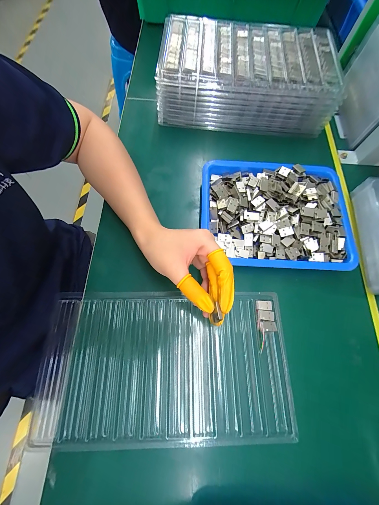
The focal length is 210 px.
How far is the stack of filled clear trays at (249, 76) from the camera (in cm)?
38.8
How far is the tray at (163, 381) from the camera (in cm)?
25.3
